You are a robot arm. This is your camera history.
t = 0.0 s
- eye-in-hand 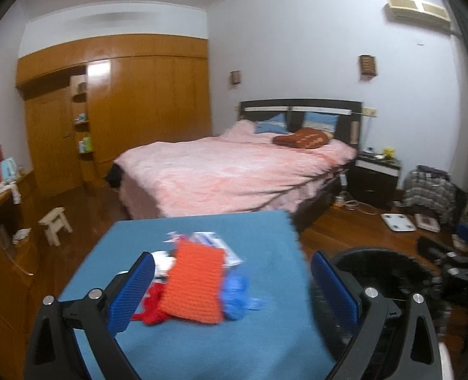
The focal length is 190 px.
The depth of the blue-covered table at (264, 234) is 50.6 centimetres.
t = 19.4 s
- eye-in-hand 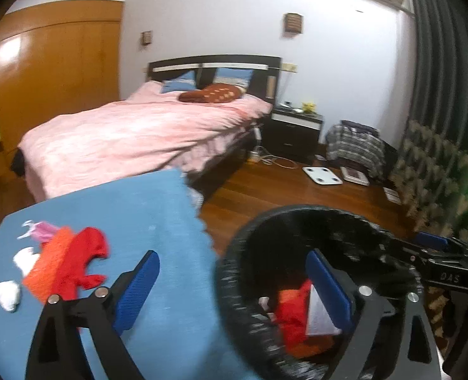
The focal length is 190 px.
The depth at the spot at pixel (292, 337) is 24.5 centimetres.
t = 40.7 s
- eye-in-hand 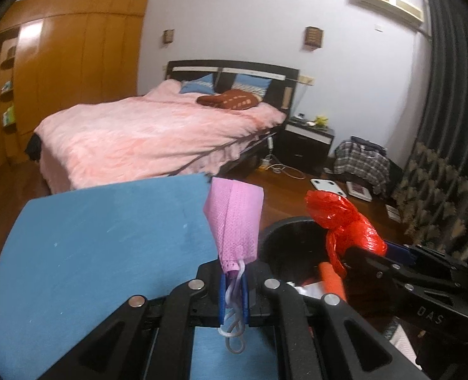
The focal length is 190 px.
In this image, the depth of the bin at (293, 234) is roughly 40.4 centimetres.
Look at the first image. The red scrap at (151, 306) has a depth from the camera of 26.3 centimetres.
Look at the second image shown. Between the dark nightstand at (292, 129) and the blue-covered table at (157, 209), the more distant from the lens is the dark nightstand.
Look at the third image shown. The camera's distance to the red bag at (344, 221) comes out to 15.1 centimetres.
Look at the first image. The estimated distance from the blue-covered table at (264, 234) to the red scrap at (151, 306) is 33.7 centimetres.
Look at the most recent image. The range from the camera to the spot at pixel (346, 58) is 145.2 centimetres.
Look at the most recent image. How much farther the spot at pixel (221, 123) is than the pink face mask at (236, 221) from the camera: 98.1 centimetres.
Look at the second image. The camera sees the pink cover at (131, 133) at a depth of 69.7 centimetres.
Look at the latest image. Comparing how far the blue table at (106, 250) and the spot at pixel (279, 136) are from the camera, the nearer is the blue table at (106, 250).
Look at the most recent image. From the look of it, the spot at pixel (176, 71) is 237.1 centimetres from the camera.
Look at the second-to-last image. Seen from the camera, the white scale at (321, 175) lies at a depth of 160.0 centimetres.
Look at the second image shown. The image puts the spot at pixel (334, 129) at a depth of 163.4 centimetres.
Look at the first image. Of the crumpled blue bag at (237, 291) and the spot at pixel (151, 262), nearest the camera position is the spot at pixel (151, 262).
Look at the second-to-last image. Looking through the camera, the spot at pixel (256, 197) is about 127.6 centimetres away.
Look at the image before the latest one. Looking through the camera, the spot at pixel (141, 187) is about 41.1 centimetres away.
